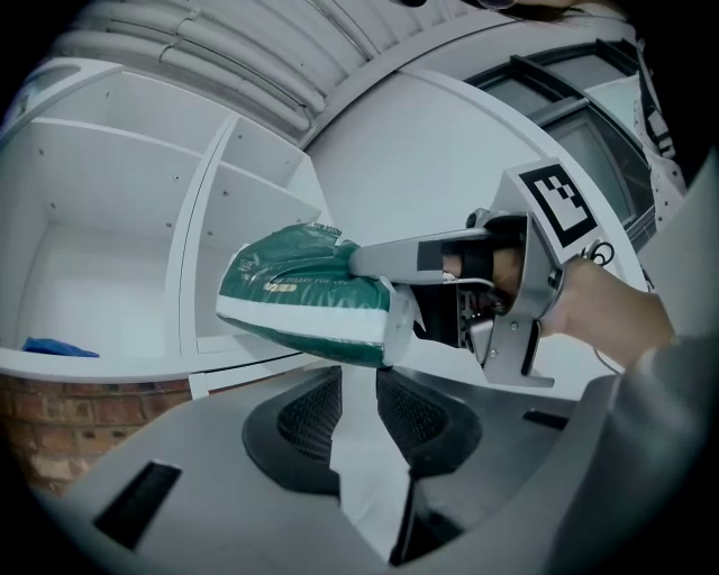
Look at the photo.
(1) how far the pack at (302, 298) from the surface at (435, 181)
(Unit: mm) Reply in plain English.
Solution: The distance is about 695 millimetres.
(2) What's the camera depth reading for the surface at (435, 181) in mm? Reply in plain English.
Solution: It's about 561 millimetres away.
(3) I want to know how far the surface at (425, 255) is from the surface at (269, 306). (Unit: mm) Reply in plain English.
Solution: Roughly 114 millimetres.
(4) Say whether the pack at (302, 298) is located less than 200 millimetres from the camera that shot this. Yes or no?
Solution: yes
(5) How far do you reckon the surface at (205, 329) is from the surface at (345, 245) in mm? Reply in plain English.
Solution: I'd say 358 millimetres.
(6) Which is closer to where the photo was taken from, the surface at (205, 329) or the surface at (506, 353)? Reply in plain English.
Solution: The surface at (506, 353) is nearer.
(7) dist the surface at (445, 372) to the surface at (506, 353) in mm? Reply in plain English.
Solution: ~531 millimetres
(8) The surface at (445, 372) or the surface at (345, 245), which one's closer? Reply in plain English.
Solution: The surface at (345, 245) is closer.
